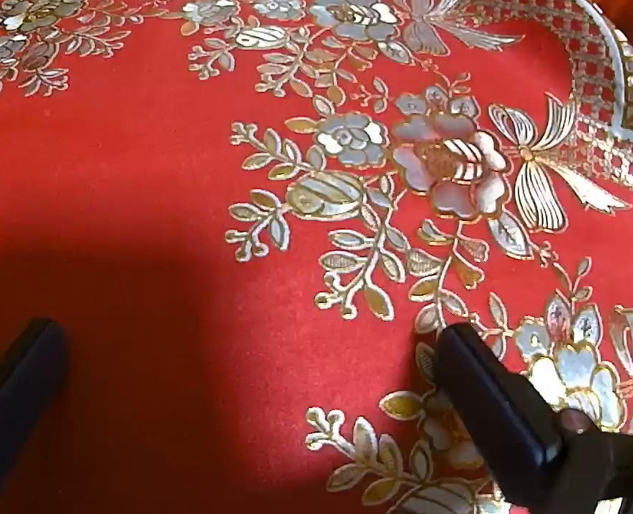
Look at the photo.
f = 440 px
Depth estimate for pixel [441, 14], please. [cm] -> 21.3 centimetres
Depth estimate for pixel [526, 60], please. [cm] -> 19.5 centimetres
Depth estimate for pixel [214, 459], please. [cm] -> 10.1 centimetres
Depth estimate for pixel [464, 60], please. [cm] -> 19.4 centimetres
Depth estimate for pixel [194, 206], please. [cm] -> 13.5 centimetres
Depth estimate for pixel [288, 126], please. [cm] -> 15.7 centimetres
